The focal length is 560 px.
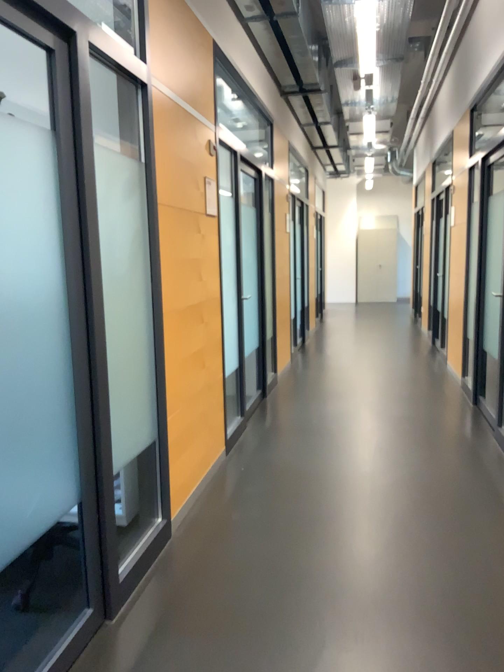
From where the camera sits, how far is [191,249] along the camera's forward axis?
9.95 feet

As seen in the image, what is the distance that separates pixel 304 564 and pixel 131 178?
6.02 feet

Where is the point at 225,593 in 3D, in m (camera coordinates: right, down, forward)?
(-0.11, 1.03, 2.25)

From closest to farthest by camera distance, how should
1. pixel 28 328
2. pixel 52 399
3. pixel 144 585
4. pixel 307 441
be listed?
pixel 28 328, pixel 52 399, pixel 144 585, pixel 307 441

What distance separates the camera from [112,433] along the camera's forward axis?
2309mm

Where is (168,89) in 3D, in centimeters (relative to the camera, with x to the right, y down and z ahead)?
(-41, -117, 270)

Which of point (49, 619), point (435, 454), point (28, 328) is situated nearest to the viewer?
point (28, 328)

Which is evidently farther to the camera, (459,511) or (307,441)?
(307,441)

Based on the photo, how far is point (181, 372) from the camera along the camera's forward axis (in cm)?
290

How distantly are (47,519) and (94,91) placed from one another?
146cm

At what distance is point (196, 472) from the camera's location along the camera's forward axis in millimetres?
3230

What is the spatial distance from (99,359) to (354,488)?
6.01ft

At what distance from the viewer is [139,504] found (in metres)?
2.84

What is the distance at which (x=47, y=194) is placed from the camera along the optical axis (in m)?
1.77

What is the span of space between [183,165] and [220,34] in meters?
1.18

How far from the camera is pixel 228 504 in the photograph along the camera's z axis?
3043 mm

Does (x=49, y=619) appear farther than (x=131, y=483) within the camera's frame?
No

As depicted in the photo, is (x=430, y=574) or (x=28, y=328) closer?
(x=28, y=328)

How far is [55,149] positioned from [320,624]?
6.17 ft

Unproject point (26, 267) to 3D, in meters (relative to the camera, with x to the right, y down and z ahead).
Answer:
(-0.66, -0.19, 1.65)

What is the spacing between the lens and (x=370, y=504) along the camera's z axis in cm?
301

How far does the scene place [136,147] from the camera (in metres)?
2.45

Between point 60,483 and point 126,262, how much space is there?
98 centimetres
